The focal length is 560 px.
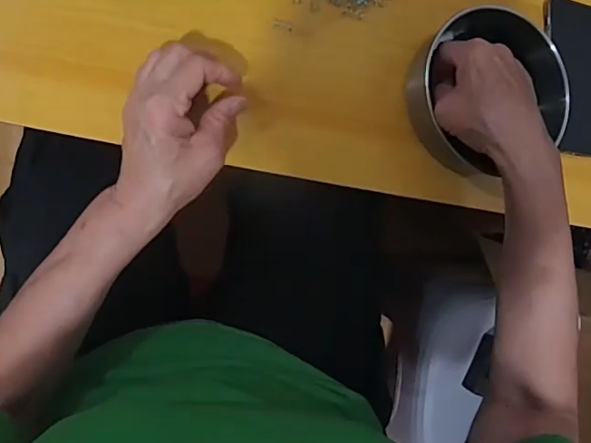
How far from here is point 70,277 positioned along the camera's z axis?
346mm

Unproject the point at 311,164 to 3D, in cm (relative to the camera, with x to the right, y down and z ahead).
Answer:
(1.3, -4.4, 43.3)

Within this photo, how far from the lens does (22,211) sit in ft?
1.687

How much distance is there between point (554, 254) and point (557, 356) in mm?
74

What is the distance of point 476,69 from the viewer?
0.357 metres

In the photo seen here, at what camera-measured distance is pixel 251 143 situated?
42.1cm

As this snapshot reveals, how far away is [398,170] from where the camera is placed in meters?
0.447

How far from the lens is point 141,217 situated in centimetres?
35.8

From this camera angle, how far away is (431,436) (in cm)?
67.1

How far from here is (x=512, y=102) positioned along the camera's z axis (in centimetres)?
34.7

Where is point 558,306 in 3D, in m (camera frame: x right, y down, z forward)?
(0.178, 0.062, 0.349)

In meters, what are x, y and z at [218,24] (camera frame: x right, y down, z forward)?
(-0.058, -0.149, 0.403)

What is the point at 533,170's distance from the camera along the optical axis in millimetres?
339
